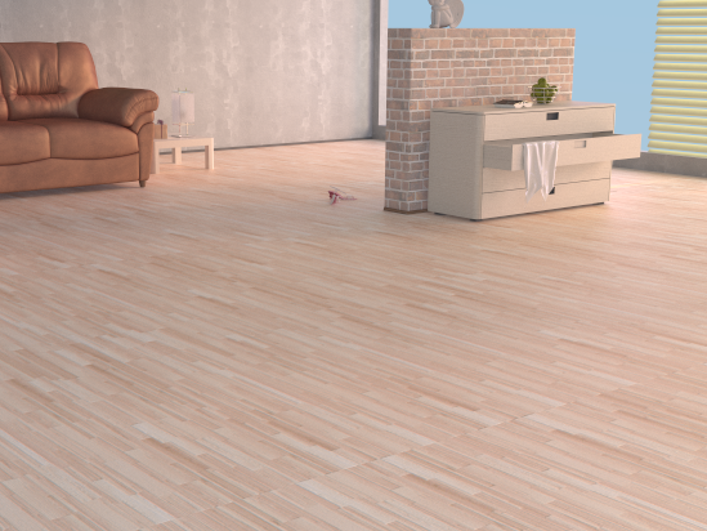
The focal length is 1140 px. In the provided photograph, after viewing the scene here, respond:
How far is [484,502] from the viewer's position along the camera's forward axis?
2.63 metres

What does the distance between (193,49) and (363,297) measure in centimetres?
571

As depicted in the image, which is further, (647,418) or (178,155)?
(178,155)

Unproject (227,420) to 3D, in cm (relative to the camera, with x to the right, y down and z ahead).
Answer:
(-35, 43, 314)

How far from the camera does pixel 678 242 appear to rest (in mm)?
5879

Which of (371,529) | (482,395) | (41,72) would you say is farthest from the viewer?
(41,72)

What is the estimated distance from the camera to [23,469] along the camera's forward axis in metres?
2.76

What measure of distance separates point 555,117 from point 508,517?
4505mm

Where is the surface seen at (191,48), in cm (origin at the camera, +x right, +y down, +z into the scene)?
(-139, -186, 978)

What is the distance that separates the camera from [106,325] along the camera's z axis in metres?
4.13

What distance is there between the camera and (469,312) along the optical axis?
4392 mm

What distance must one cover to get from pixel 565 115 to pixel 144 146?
2793 mm

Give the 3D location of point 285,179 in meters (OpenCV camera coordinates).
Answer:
(-0.49, -0.61, 8.18)

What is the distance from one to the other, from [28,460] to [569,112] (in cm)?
467

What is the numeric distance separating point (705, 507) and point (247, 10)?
815 cm

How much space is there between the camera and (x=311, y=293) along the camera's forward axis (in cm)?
468

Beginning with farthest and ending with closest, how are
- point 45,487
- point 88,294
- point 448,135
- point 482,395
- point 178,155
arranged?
point 178,155 > point 448,135 > point 88,294 > point 482,395 > point 45,487

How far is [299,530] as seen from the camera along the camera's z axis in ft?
8.06

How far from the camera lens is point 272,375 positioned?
3.56 metres

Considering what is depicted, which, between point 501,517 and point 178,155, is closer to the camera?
point 501,517

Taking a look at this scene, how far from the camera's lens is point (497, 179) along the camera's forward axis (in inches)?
255

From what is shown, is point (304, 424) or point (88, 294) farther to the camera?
point (88, 294)

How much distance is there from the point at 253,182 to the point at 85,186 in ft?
3.80
